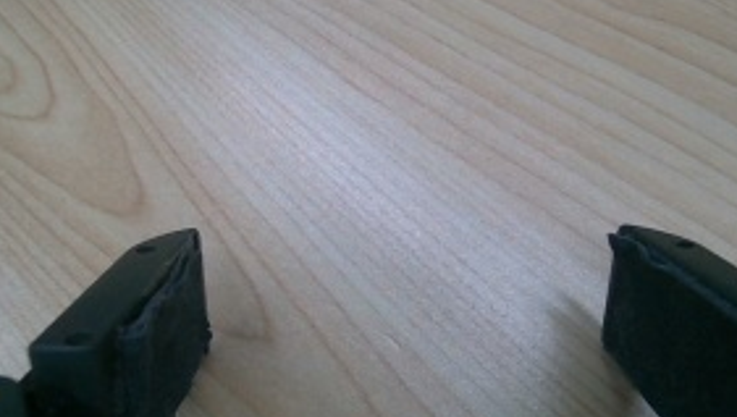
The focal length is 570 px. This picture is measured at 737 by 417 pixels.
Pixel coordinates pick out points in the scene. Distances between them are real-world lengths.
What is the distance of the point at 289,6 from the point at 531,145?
0.235 feet

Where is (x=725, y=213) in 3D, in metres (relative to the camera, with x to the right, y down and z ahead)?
(0.074, 0.001, 0.118)

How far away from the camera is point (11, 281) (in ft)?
0.355

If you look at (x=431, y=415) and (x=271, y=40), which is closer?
(x=431, y=415)

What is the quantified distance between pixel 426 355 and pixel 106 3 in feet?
0.397

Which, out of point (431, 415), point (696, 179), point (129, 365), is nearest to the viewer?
point (129, 365)

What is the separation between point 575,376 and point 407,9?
0.098m

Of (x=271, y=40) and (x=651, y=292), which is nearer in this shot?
(x=651, y=292)

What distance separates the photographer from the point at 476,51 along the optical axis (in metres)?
0.141

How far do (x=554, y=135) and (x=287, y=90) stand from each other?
6.2 cm

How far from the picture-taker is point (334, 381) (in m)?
0.100

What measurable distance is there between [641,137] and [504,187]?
0.035m

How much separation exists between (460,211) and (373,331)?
0.031m

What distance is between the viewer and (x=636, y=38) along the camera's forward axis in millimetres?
144

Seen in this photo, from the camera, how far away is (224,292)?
0.355ft

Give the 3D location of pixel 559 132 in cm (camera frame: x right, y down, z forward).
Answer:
(4.3, -1.7, 12.9)

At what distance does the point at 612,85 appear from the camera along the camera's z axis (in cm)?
13.6

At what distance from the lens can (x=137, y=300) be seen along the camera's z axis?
2.66 inches

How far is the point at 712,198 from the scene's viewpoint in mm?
120

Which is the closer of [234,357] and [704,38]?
[234,357]

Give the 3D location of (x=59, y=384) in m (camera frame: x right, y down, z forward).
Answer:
(-0.033, 0.019, 0.059)

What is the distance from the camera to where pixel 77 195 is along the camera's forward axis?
118 millimetres

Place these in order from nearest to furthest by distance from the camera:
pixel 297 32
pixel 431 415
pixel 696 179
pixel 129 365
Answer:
pixel 129 365 → pixel 431 415 → pixel 696 179 → pixel 297 32
